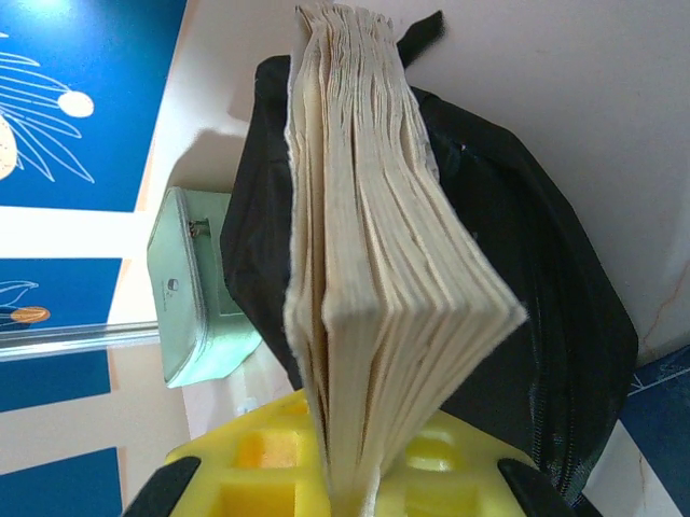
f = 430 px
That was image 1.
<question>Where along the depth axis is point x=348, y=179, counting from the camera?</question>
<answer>0.065 metres</answer>
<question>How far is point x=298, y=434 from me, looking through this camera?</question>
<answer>0.071 metres</answer>
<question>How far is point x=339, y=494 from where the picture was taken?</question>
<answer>0.062 metres</answer>
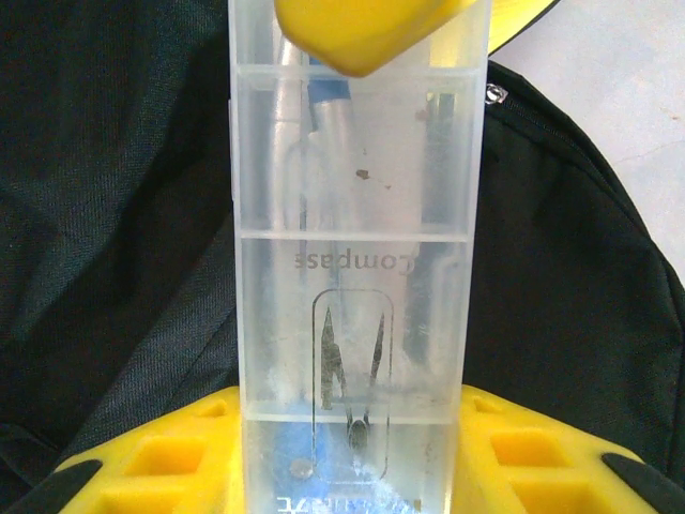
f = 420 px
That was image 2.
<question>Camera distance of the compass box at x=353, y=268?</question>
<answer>0.069 metres</answer>
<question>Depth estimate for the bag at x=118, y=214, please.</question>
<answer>0.168 metres</answer>
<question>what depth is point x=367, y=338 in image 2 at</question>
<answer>0.071 metres</answer>
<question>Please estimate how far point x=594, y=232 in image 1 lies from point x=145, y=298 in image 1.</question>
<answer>0.857 metres</answer>
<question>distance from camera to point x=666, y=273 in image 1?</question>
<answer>0.209 metres</answer>
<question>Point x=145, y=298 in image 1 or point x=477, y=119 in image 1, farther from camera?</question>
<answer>point x=145, y=298 in image 1</answer>
